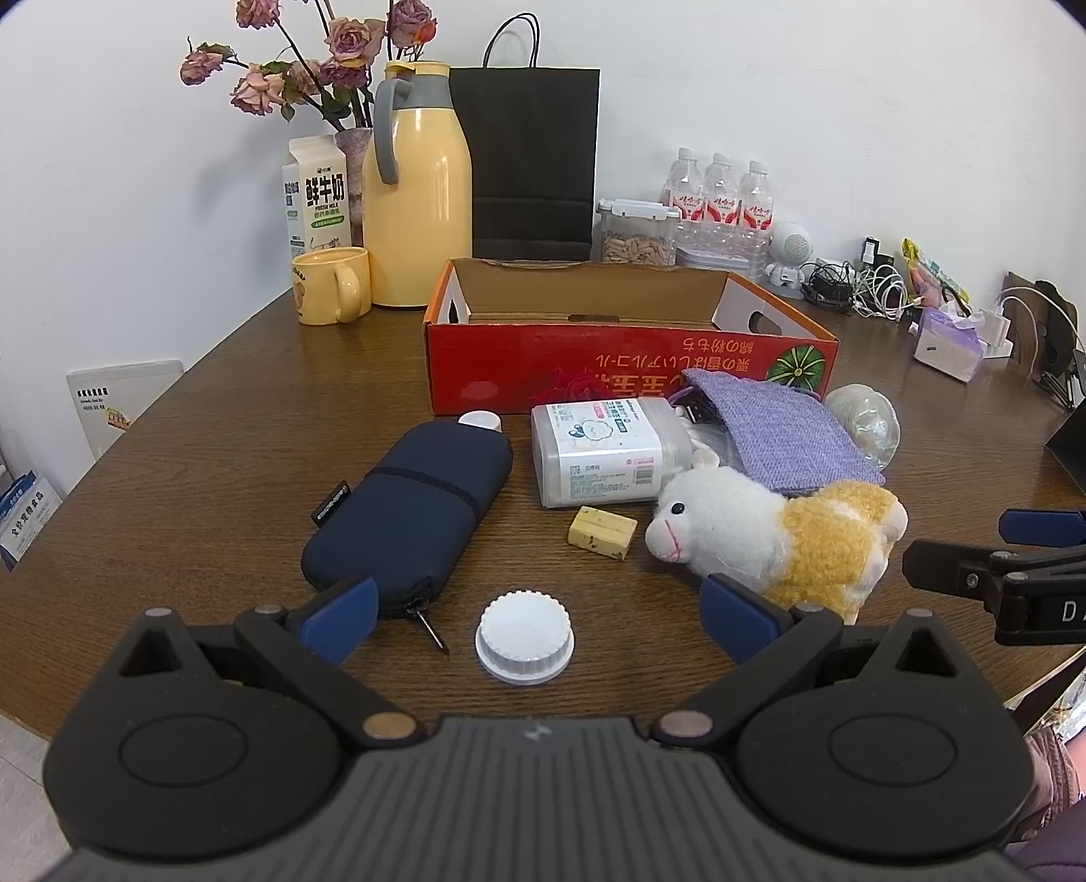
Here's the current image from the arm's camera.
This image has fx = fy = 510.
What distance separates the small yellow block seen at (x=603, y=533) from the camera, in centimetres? 24.9 cm
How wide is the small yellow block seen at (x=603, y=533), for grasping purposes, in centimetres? 3.1 cm
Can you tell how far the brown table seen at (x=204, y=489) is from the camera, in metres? 0.280 m
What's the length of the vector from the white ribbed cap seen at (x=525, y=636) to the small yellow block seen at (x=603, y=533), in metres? 0.076 m
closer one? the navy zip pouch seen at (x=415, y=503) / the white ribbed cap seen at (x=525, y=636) the white ribbed cap
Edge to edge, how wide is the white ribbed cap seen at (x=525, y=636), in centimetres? 4.0 cm
